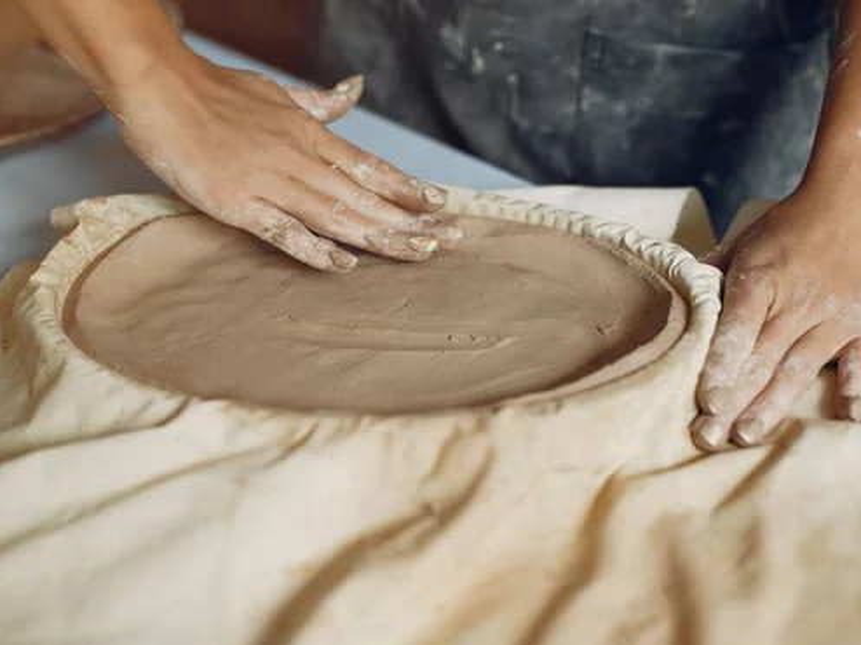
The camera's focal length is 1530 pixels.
What's the distance from my viewpoint to the point at x=74, y=593?
A: 65.0 cm
B: 41.7 cm
C: 157.8 cm
D: 101.2 cm
A: 65.0 cm
Depth estimate for the point at x=173, y=140, please.
A: 45.0 cm
B: 79.7 cm
B: 79.7 cm
Can you tell how far the point at x=661, y=426 is from the camera?
A: 44.9 cm
B: 28.9 cm
C: 69.7 cm
D: 108.2 cm
C: 69.7 cm
Would you say the clay disc seen at x=368, y=319 sits under 150 cm away from the camera?
A: Yes
B: No
A: Yes
So how far away from us is the point at x=419, y=264 in this picture?
A: 362.9 cm
B: 777.3 cm
C: 79.1 cm
D: 169.4 cm
C: 79.1 cm
Please give distance of the clay disc seen at x=368, y=319 from the point at x=173, y=140.
A: 10.2 cm
B: 15.0 cm
B: 15.0 cm
